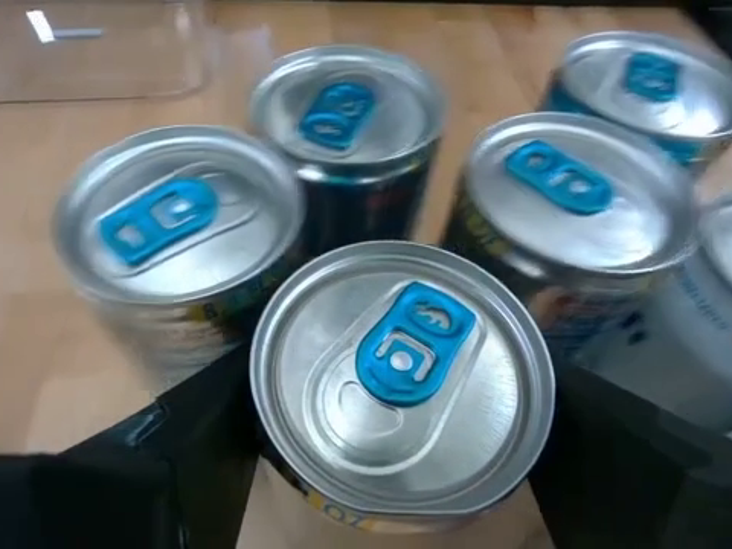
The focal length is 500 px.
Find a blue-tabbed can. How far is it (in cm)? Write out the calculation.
Pixel: (401, 375)
Edges: (250, 387), (554, 387)
Size in pixels = 554 - 250 = 304 px
True size: about 5.1 cm
Distance = focal length * true size / size in pixels = 500 * 5.1 / 304 = 8.4 cm
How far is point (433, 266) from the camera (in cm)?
9.6
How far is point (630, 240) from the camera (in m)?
0.108
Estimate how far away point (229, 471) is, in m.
0.079
